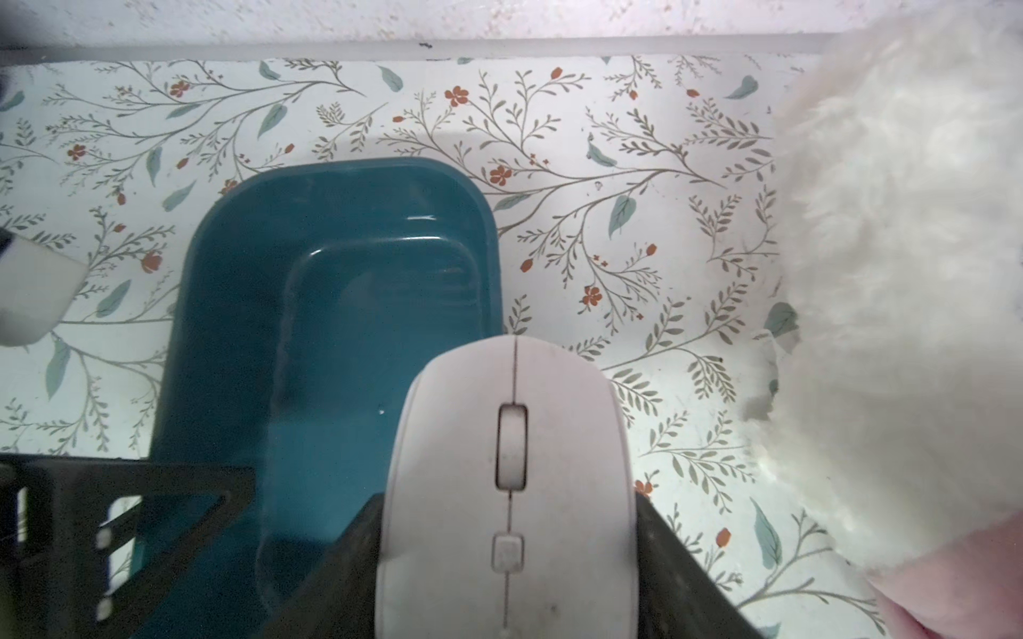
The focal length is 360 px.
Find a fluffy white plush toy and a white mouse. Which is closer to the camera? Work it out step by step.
Fluffy white plush toy: at (890, 435), depth: about 13.1 cm
White mouse: at (509, 531), depth: about 8.0 cm
Compare the depths: 8.0 < 13.1
Closer: white mouse
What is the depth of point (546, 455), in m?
0.085
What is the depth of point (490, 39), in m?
0.319
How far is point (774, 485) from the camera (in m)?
0.206
